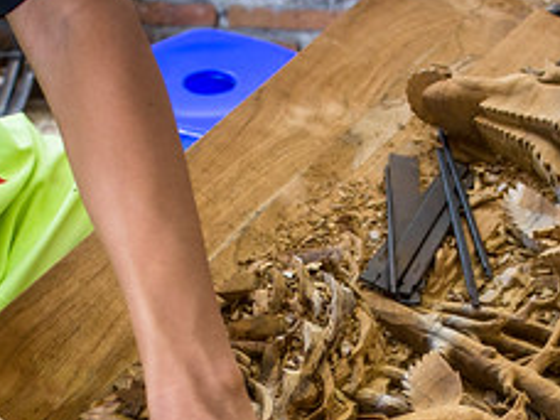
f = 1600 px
viewer distance to the blue plastic object located at 212,74 (metres) = 2.10
